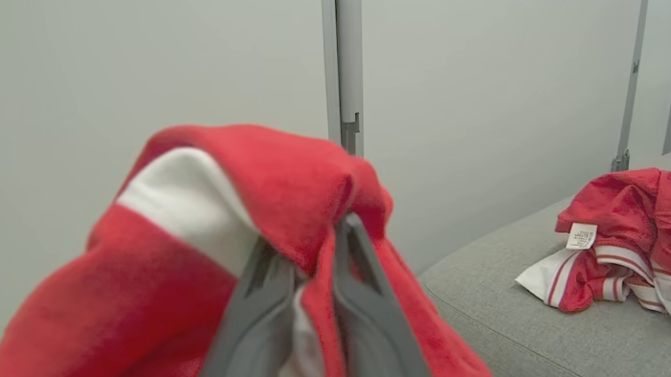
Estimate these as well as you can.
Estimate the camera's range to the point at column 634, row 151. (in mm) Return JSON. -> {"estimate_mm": 1352}
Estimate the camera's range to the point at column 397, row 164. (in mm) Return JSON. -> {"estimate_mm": 869}
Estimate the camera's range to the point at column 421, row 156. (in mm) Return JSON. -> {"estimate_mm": 904}
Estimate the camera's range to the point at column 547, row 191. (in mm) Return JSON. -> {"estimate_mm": 1233}
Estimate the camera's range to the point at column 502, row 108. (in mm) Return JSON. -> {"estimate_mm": 1021}
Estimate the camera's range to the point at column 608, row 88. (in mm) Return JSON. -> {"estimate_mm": 1290}
